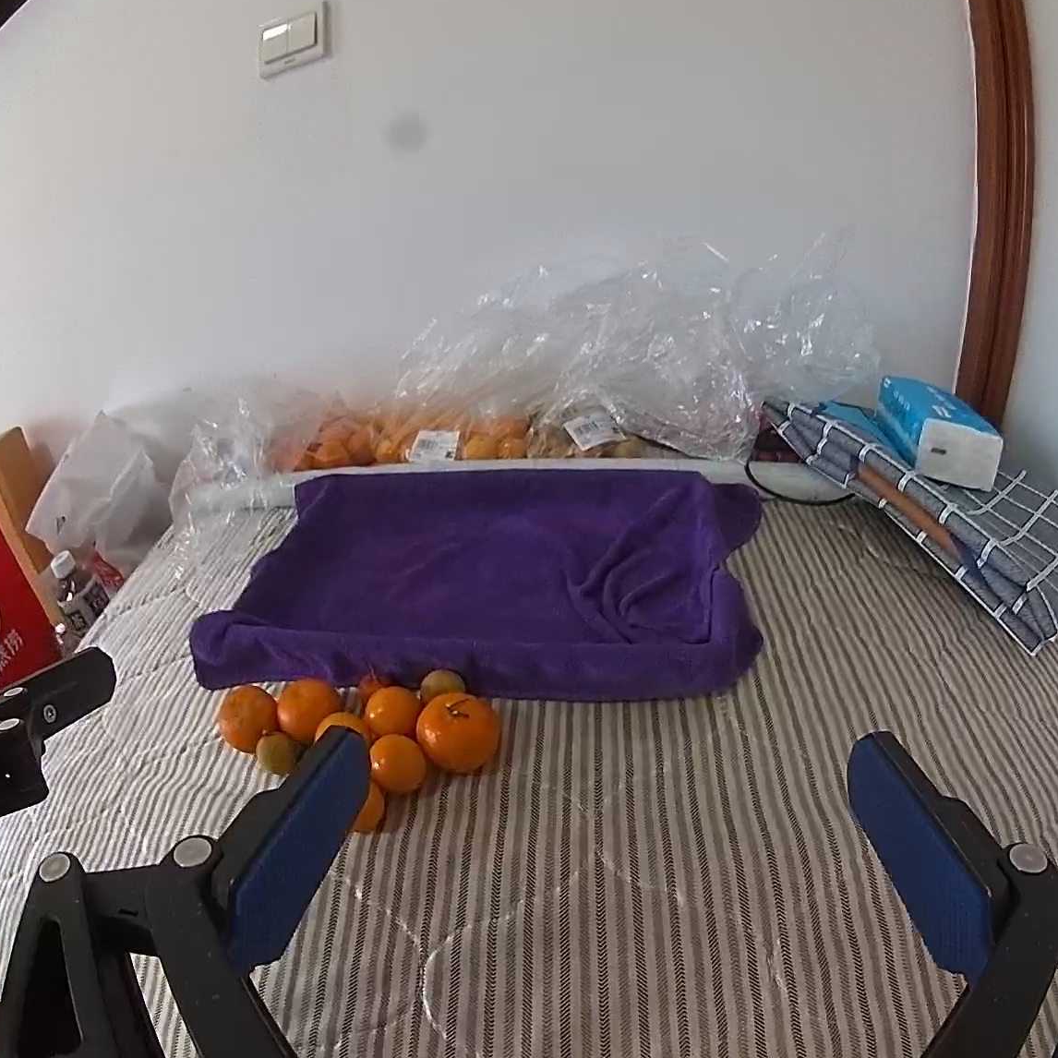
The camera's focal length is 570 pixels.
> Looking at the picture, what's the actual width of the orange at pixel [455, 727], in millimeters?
42 millimeters
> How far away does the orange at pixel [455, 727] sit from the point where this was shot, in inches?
10.6 inches
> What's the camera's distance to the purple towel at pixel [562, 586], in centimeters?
39.3 centimeters
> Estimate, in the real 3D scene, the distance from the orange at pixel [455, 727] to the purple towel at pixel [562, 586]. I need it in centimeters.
14.8 centimeters
